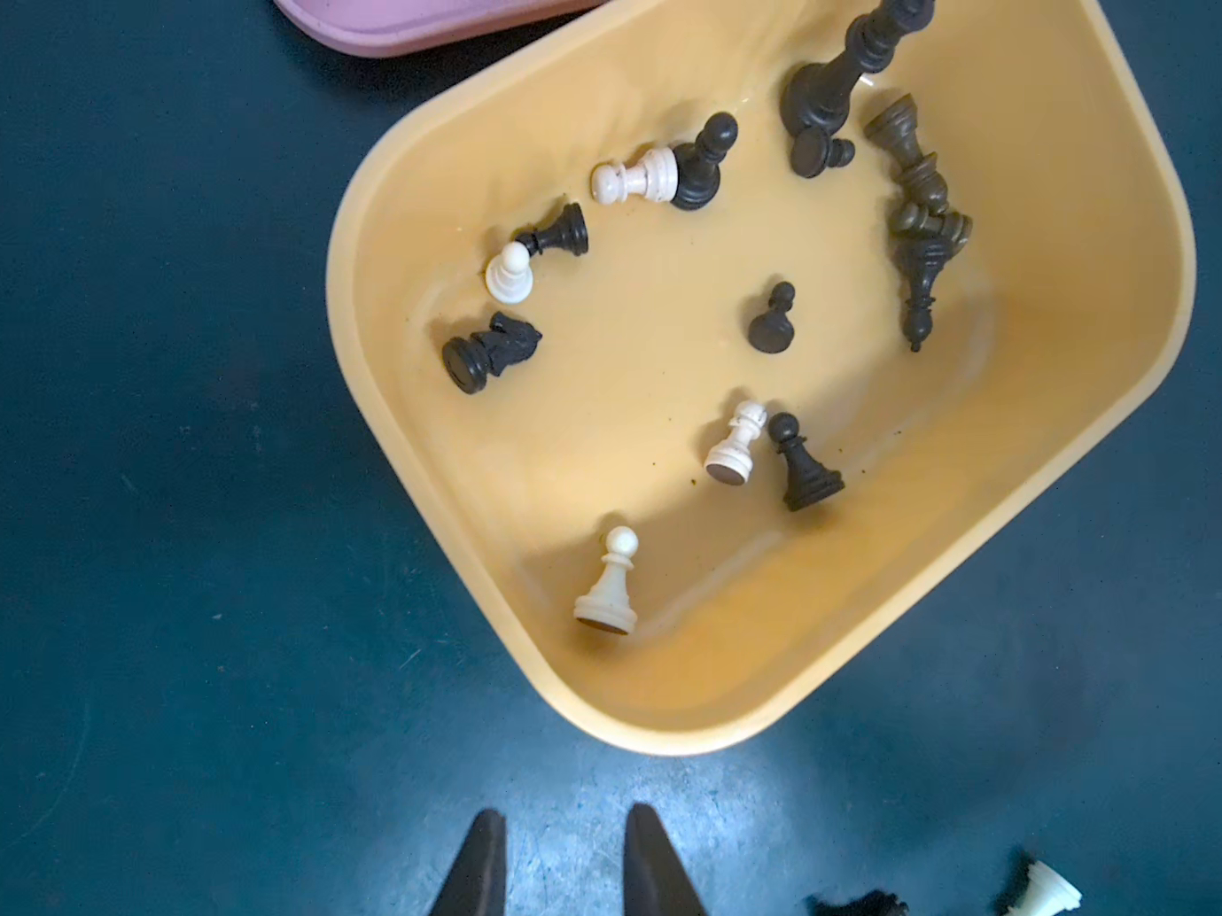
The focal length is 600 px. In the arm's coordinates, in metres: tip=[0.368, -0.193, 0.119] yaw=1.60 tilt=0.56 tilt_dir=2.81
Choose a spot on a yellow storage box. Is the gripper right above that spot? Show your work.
Yellow storage box: at (688, 728)
Spot straight below the gripper: (494, 695)
Offset right in the image ≈ 0.041 m
Offset up in the image ≈ 0.004 m
Image right, in the arm's axes = (cos(yaw), sin(yaw)) = (cos(1.60), sin(1.60)) = (-0.029, 1.000)
Image up, in the arm's axes = (-sin(yaw), cos(yaw)) = (-1.000, -0.029)
Move = offset right · image right + offset up · image up = 0.041 · (-0.029, 1.000) + 0.004 · (-1.000, -0.029) = (-0.005, 0.041) m
New position = tip + move = (0.368, -0.193) + (-0.005, 0.041) = (0.363, -0.152) m
Distance to move = √((-0.005)² + 0.041²) = 0.041 m
Lined up (within 0.02 m)? 0.041 ≥ 0.02, so no
